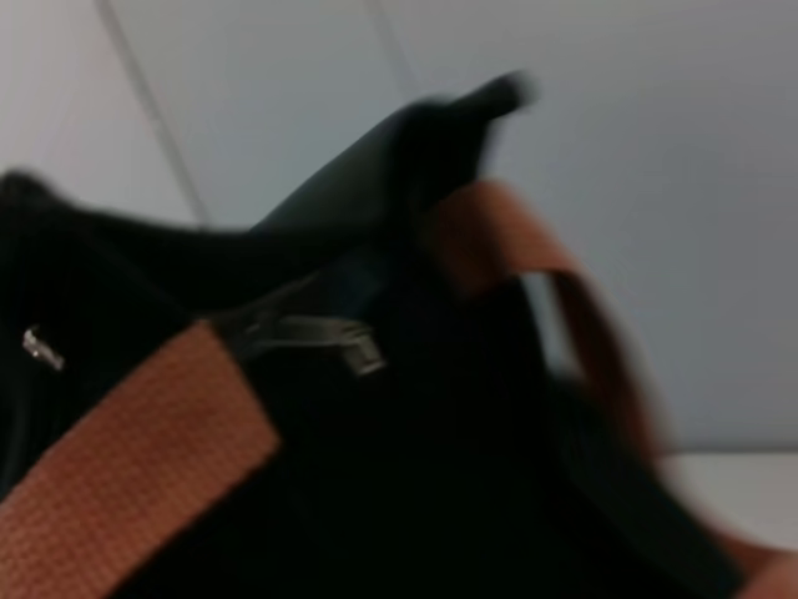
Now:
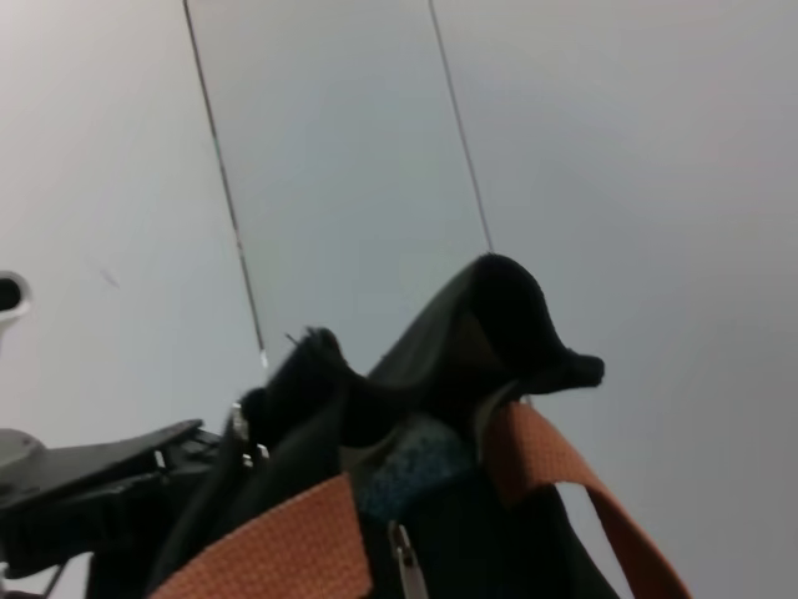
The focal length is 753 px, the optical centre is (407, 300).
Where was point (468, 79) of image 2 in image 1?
out of view
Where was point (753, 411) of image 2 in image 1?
[690, 190]
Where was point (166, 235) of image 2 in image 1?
[79, 119]
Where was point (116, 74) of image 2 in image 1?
out of view
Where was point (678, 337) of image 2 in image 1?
[610, 129]
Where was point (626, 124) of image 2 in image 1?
out of view
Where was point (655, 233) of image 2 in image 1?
[572, 22]
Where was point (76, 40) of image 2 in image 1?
out of view
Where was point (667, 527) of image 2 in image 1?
[622, 318]
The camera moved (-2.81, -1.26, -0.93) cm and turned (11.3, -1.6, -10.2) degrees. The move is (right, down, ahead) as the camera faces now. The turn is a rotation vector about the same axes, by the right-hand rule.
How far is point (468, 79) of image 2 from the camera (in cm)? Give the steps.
Same point in image 1: out of view, so can't triangulate
Depth ≈ 62.9 cm
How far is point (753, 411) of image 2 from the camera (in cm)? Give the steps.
Same point in image 1: (690, 190)
Lens distortion: small
With the camera's turn undone = (690, 190) rotated by (-11.3, 1.6, 10.2) degrees = (715, 392)
Shift in x = 715 − 753 = -38 px
Pixels from centre = 715 − 407 = 308 px
Depth = (focal length × move right − pixels from centre × move ahead) / shift = (753 × (-2.81) − 308 × (-0.93)) / (-38) = (-2115.93 − (-286.44)) / (-38) = -1829.49 / (-38) = 48.1 cm
